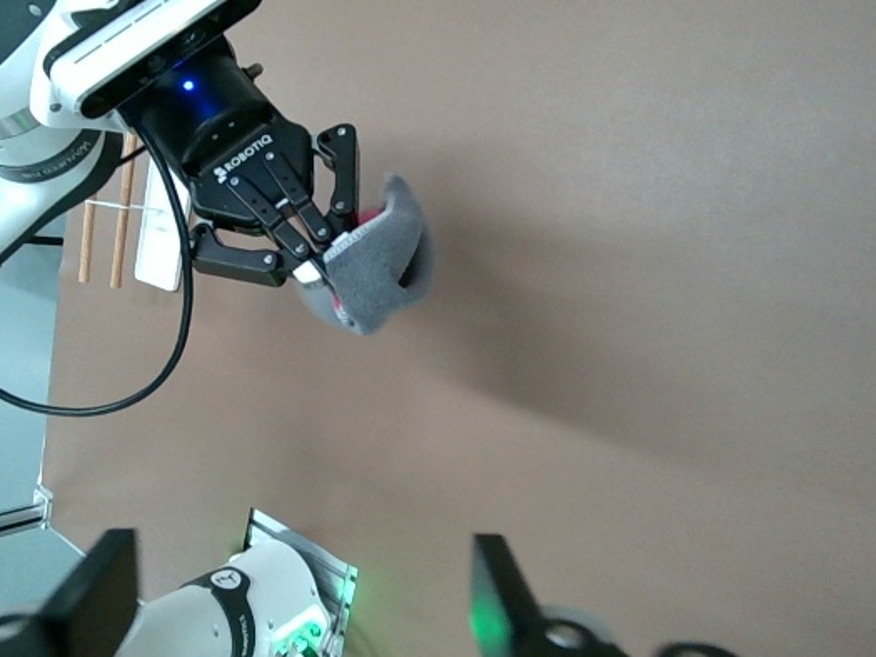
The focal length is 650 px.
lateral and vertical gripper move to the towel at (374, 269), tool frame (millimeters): 26 to the right and 62 up
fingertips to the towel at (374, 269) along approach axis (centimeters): 24.0
